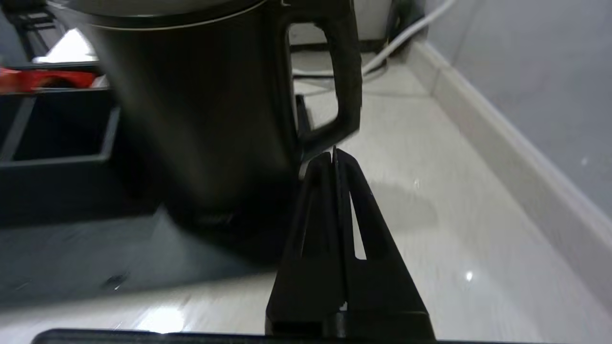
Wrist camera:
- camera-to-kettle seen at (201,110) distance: 18.6 centimeters
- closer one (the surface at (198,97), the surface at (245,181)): the surface at (198,97)
